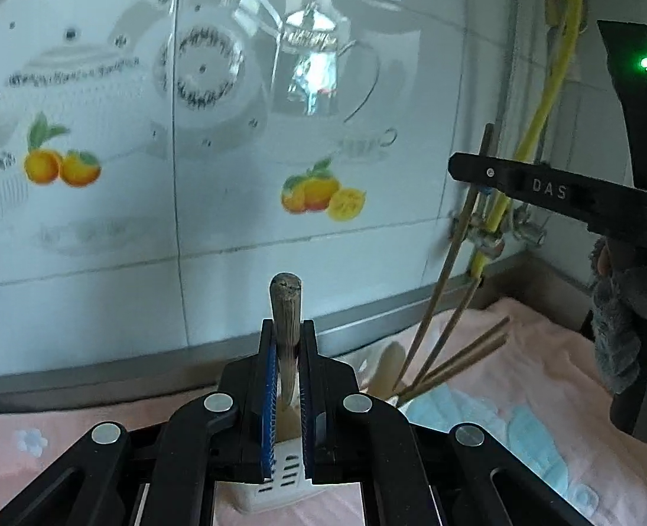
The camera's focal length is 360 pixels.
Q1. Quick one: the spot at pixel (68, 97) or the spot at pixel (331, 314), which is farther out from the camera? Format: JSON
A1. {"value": "spot at pixel (331, 314)"}

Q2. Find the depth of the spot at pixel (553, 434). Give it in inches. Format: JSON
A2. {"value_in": 16.1}

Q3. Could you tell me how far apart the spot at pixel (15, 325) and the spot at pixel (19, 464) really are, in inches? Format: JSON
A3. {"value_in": 7.1}

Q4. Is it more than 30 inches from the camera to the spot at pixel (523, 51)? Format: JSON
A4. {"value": false}

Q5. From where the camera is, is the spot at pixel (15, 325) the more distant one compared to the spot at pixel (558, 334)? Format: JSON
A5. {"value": false}

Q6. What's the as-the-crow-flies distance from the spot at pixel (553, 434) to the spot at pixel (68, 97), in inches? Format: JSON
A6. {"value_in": 26.6}

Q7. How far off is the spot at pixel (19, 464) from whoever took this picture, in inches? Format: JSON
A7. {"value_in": 10.0}

